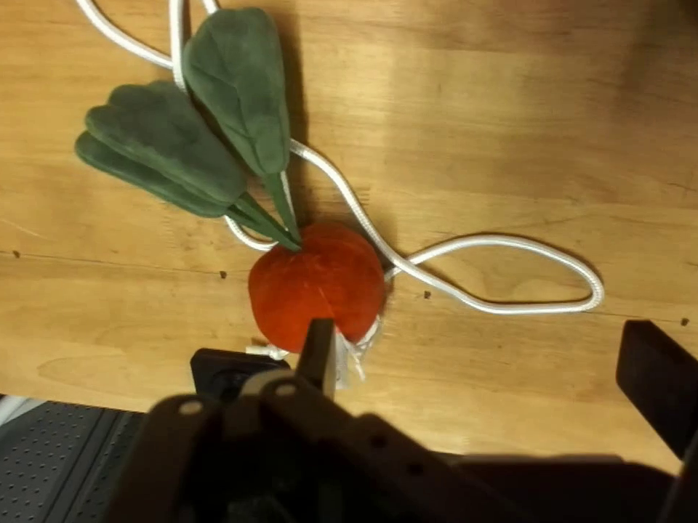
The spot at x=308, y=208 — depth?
33.1 cm.

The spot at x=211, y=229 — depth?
35.3 cm.

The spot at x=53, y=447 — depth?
105.4 cm.

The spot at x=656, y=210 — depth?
28.8 cm.

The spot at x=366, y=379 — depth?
39.6 cm.

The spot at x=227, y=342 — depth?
40.2 cm.

